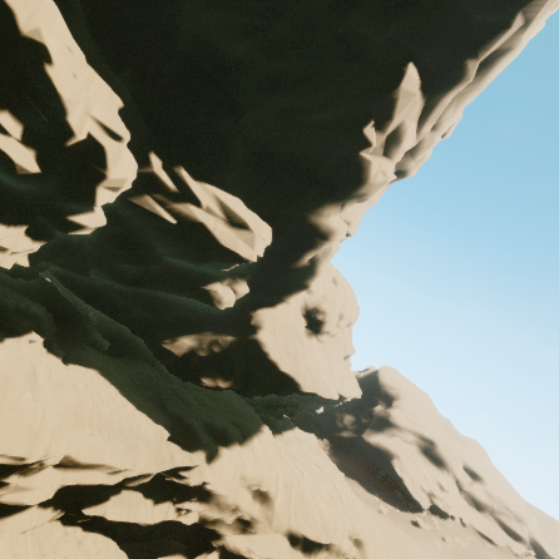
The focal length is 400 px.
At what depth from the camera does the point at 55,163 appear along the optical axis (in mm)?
10900

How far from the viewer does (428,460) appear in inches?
2742

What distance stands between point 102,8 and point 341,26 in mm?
9243

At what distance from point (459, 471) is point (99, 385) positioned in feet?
233

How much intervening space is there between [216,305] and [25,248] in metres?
10.6

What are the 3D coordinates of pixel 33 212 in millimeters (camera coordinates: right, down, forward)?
(-7819, -2108, 12397)

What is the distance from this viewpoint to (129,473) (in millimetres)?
15221

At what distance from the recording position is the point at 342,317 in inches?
1234

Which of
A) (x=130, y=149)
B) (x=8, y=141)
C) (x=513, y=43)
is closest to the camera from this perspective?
(x=8, y=141)

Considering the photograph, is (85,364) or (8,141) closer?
(8,141)

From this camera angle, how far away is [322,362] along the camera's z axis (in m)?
27.2

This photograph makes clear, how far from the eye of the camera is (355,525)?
27.0 m

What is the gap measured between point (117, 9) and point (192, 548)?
25.0 meters

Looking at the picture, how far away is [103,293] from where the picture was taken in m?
23.5

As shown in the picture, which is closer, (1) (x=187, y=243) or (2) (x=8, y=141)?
(2) (x=8, y=141)

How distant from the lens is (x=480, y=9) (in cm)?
1901

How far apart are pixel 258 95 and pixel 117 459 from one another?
1627cm

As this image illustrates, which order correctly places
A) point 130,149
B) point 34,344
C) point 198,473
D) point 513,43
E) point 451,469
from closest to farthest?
point 130,149, point 34,344, point 198,473, point 513,43, point 451,469

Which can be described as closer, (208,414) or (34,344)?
(34,344)

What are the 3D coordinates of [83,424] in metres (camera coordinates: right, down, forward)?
(-7.66, 5.65, 15.05)

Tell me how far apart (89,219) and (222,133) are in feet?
22.1

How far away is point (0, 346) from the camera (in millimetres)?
13509

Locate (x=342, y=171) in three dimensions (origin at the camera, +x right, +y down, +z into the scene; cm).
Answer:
(322, -558, 2119)
